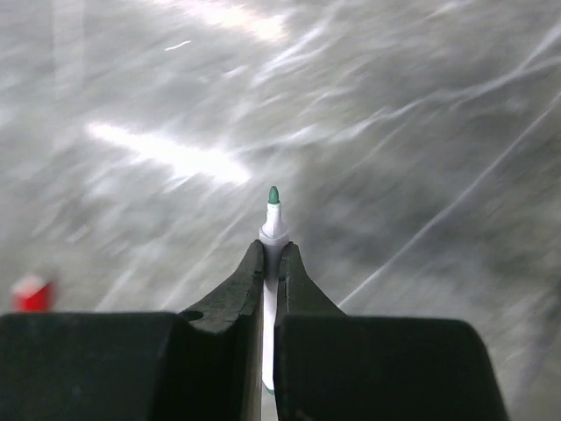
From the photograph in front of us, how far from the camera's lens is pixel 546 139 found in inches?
5.82

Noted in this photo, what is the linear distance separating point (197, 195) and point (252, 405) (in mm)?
118

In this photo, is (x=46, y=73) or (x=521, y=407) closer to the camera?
(x=46, y=73)

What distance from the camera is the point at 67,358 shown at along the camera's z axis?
0.103 feet

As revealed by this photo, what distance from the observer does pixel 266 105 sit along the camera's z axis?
15.7cm

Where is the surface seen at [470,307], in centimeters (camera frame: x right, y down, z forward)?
(9.8, 5.3, 18.3)

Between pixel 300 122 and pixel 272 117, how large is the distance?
0.01m

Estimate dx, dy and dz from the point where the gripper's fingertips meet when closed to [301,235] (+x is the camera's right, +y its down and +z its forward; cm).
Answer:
(1.3, -0.5, 3.0)

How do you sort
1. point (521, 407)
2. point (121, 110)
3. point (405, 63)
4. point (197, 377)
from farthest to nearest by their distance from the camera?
1. point (521, 407)
2. point (121, 110)
3. point (405, 63)
4. point (197, 377)

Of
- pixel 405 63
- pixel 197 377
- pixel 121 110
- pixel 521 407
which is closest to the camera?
pixel 197 377

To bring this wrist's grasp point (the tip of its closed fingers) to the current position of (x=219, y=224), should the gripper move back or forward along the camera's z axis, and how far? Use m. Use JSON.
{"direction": "forward", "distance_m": 0.034}

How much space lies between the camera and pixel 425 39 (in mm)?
140

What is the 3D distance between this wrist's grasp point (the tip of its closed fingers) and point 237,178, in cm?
4.5

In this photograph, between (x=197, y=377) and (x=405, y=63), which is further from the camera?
(x=405, y=63)

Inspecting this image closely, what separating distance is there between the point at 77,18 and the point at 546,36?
19.8 centimetres

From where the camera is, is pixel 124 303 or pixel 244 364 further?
pixel 124 303

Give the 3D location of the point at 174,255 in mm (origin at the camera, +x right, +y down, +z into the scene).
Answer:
(-63, 26, 193)

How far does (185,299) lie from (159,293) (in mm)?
16

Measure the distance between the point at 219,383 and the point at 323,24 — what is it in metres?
0.14

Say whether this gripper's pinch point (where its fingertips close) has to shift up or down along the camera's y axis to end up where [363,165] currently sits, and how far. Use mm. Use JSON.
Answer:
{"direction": "up", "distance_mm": 39}

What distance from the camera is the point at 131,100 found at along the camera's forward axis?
0.16 meters

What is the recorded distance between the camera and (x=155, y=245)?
0.631 feet

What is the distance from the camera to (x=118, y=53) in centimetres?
15.6

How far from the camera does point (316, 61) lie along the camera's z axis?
0.15m

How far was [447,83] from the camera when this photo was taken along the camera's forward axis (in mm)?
145

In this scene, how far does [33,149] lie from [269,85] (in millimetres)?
131

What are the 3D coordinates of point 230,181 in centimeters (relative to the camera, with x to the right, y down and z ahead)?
(-2.8, -1.3, 17.3)
